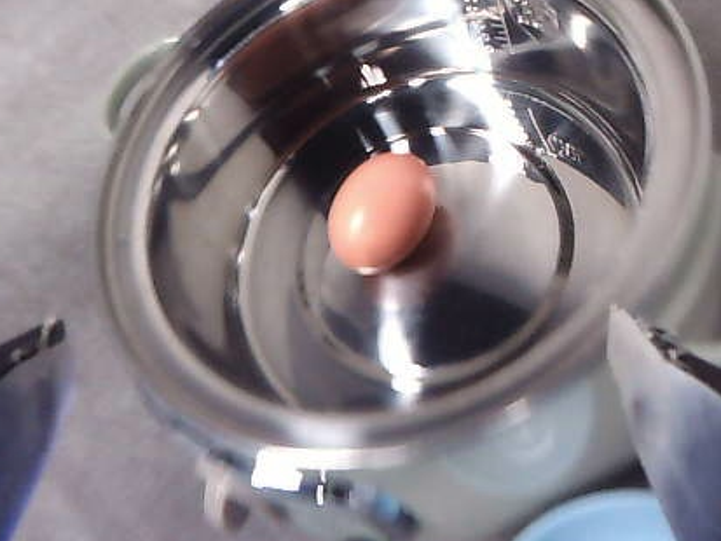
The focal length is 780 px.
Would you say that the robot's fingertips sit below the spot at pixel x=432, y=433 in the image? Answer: no
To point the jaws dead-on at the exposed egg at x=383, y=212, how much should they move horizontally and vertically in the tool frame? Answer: right: 1.5 cm, down: 5.7 cm
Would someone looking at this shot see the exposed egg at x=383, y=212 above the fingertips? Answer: yes
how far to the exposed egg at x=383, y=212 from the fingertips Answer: 20.2 cm
